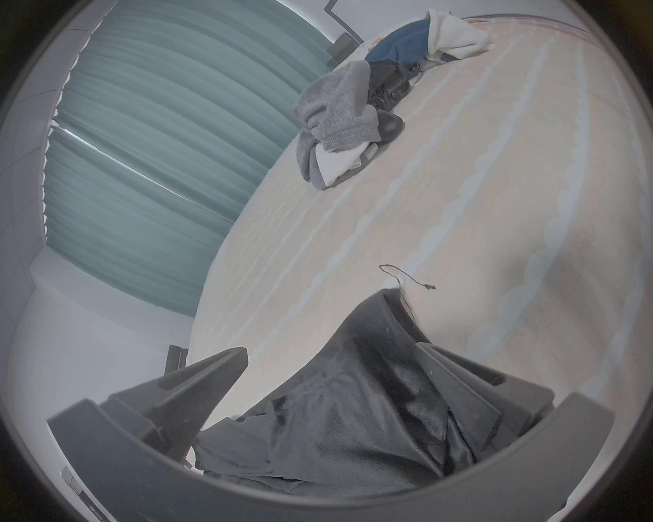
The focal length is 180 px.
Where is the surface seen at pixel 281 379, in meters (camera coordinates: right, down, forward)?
(-0.056, 0.147, 0.191)

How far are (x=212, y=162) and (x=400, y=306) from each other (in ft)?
5.349

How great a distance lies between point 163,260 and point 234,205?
42.20 inches

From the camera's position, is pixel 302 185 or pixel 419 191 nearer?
pixel 419 191

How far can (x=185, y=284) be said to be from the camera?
173.5 centimetres

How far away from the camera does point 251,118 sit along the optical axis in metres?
1.052

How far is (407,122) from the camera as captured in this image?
210mm

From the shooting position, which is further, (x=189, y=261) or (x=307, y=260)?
(x=189, y=261)

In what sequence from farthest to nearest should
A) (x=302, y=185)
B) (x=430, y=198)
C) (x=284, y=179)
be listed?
(x=284, y=179)
(x=302, y=185)
(x=430, y=198)

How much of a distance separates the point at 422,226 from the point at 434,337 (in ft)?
0.301

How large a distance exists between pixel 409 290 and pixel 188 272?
7.342 ft

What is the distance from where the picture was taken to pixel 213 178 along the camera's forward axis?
4.016 feet

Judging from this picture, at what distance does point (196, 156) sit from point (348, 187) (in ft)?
5.012

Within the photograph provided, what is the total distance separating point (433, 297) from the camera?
11.4cm

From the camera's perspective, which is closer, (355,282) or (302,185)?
(355,282)

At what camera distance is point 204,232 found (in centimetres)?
147.3

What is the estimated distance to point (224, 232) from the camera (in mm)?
1541

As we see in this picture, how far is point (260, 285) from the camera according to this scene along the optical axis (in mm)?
343

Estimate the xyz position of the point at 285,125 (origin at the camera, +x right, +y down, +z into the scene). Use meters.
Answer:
(-0.317, -1.069, 1.157)

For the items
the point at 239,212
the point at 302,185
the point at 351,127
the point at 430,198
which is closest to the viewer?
the point at 430,198

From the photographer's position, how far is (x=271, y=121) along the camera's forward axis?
3.638ft

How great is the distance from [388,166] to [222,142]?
1.482 meters

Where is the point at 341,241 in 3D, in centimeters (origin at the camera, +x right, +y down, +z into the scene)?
(1.9, -2.4, 21.2)
